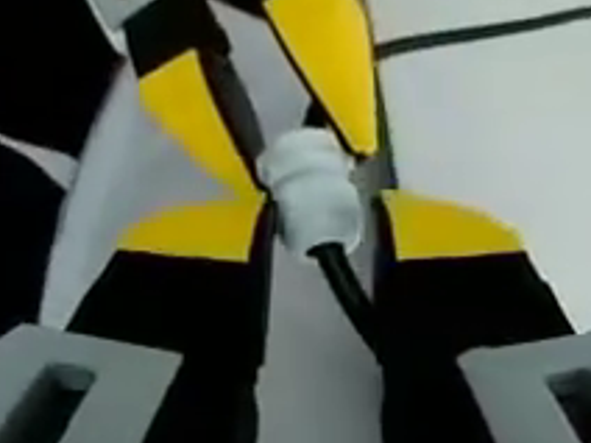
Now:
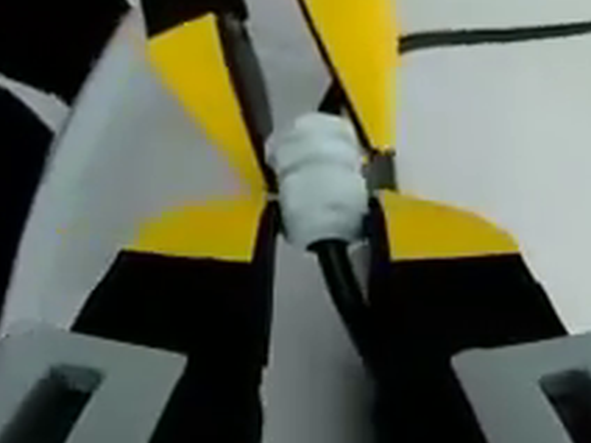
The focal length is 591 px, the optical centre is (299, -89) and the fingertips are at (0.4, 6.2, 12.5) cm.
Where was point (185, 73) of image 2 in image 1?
[174, 108]
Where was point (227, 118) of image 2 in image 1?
[216, 143]
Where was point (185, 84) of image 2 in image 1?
[175, 118]
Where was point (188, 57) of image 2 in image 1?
[175, 92]
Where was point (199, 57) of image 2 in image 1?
[186, 91]
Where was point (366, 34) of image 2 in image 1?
[338, 51]
